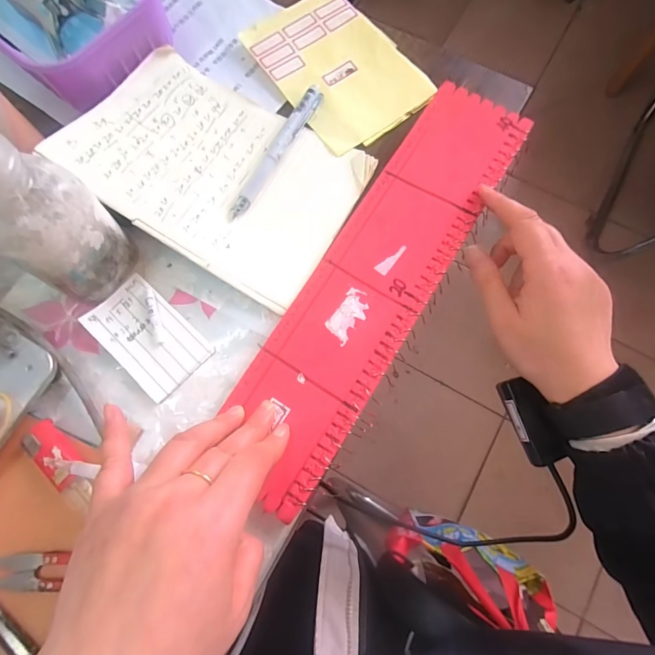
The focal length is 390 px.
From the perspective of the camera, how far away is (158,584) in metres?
0.16

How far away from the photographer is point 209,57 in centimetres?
35.3

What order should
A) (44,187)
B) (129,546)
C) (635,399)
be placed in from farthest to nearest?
1. (635,399)
2. (44,187)
3. (129,546)

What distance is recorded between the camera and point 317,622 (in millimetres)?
341

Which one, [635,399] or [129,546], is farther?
[635,399]

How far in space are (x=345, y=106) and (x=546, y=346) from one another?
0.815 feet

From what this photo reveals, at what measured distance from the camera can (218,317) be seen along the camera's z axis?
11.66 inches

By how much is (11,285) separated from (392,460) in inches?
32.43

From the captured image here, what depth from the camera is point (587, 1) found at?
1155 millimetres

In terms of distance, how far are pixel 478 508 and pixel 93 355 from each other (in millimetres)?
875

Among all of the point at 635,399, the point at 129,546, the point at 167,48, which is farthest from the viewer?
the point at 167,48

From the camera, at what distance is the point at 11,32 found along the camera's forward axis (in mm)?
322

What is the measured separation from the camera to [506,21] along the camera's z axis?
120.8 centimetres

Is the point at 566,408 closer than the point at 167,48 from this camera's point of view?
Yes

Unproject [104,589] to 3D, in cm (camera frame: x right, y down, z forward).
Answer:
(-9.6, 11.3, 16.8)

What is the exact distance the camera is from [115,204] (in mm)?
284

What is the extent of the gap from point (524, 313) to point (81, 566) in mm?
288

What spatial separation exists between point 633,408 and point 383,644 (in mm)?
280

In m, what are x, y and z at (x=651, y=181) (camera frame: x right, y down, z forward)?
(0.848, -0.381, 1.032)

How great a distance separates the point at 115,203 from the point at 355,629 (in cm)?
39.8

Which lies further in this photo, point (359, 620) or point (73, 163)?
point (359, 620)

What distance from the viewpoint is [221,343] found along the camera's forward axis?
290 millimetres

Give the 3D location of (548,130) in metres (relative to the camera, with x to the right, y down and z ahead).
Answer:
(0.637, -0.566, 1.139)
